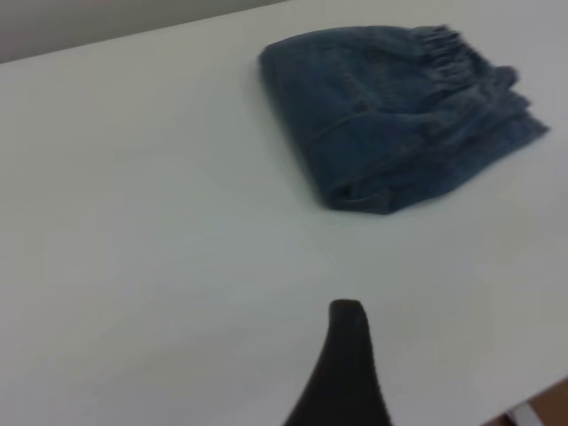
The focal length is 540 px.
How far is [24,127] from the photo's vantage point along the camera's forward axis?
58.2cm

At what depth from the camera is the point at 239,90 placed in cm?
63.7

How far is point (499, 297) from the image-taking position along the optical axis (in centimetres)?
50.1

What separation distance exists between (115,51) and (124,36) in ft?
0.100

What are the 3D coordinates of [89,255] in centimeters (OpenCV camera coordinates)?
(-18.1, 3.2, 49.5)

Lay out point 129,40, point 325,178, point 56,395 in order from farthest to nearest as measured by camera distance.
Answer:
point 129,40 → point 325,178 → point 56,395

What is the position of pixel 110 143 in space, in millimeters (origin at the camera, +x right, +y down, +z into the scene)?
(-189, -81, 575)

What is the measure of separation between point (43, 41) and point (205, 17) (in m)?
0.218

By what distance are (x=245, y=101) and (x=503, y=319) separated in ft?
1.175

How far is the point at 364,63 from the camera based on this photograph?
59.0 cm

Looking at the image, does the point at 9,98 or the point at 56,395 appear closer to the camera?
the point at 56,395

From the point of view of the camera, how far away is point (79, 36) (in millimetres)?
718

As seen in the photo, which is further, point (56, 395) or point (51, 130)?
point (51, 130)

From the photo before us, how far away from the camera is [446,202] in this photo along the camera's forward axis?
1.837ft

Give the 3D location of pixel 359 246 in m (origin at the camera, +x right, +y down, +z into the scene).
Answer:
(0.067, 0.026, 0.521)

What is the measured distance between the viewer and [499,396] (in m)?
0.448

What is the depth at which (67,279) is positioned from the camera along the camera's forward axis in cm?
47.9

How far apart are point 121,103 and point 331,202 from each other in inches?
10.52

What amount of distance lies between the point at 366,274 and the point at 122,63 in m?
0.388

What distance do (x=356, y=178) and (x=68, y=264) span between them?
0.904 ft

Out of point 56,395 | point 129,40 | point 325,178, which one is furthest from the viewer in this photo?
point 129,40

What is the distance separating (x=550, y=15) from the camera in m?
0.772
